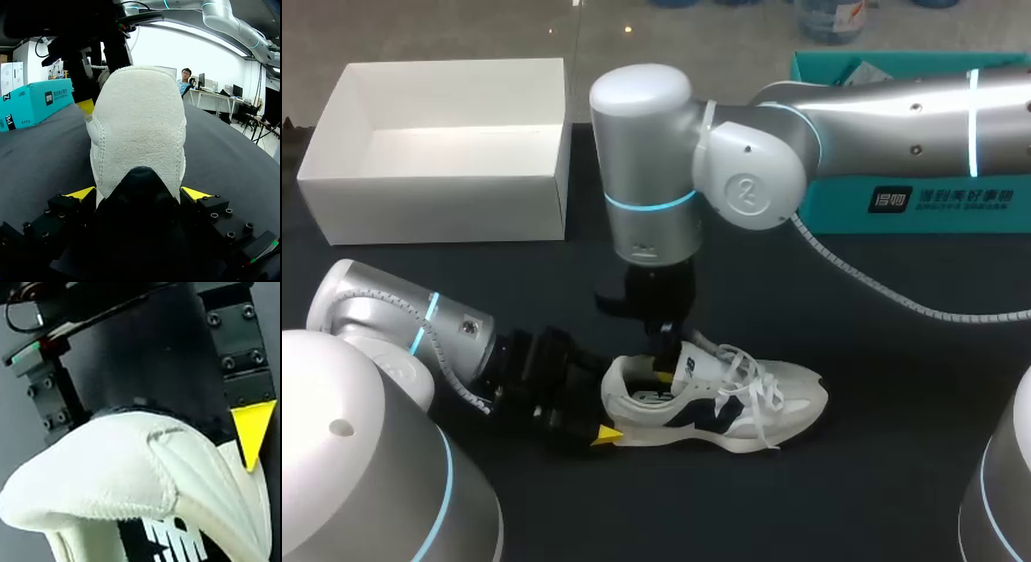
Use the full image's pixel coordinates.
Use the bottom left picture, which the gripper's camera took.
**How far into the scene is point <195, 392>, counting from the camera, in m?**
0.169m

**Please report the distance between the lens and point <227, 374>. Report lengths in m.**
0.113m

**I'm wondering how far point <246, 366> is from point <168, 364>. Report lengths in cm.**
7.5cm

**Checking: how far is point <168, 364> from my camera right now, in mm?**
179mm

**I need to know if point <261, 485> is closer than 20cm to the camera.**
Yes

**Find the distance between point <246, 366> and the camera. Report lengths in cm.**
11.0cm

